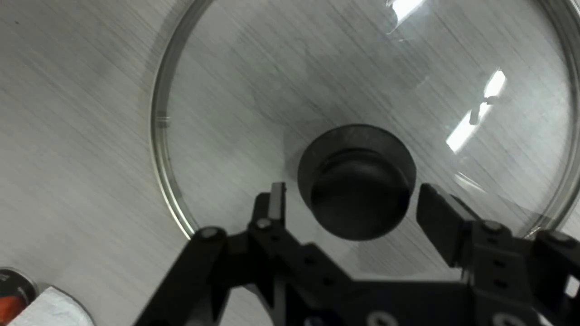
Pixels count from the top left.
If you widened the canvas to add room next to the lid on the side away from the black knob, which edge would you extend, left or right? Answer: Right
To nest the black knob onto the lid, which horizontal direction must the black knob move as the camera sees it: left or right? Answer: Right
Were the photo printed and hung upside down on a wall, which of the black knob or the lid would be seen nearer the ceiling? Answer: The black knob
